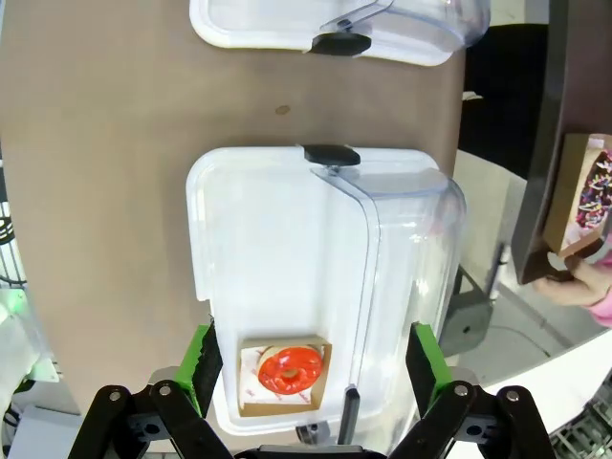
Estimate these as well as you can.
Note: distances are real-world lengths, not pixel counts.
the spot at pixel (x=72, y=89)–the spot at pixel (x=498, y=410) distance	440 millimeters
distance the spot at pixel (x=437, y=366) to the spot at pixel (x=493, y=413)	26 millimeters
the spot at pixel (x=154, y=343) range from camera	440 millimeters
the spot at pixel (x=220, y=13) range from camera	297 millimeters
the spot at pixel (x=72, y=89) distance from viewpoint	298 millimeters
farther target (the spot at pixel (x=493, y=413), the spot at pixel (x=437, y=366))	The spot at pixel (x=437, y=366)
